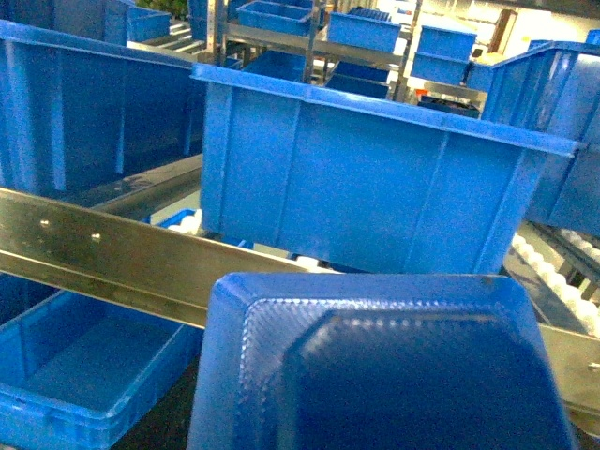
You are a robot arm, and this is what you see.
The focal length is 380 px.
[INFO] distance from camera to the spot at pixel (228, 381) (centimeters): 6.7
[INFO] the spot at pixel (124, 215) depth (centimeters): 45.5
[INFO] the spot at pixel (145, 85) depth (centimeters): 47.0
[INFO] the spot at pixel (224, 213) ↔ the spot at pixel (228, 381) distance (centimeters): 34.9
[INFO] greater camera distance (the spot at pixel (526, 176), the spot at pixel (224, 213)): spot at pixel (224, 213)
[INFO] the spot at pixel (9, 238) range from camera (centimeters): 37.9
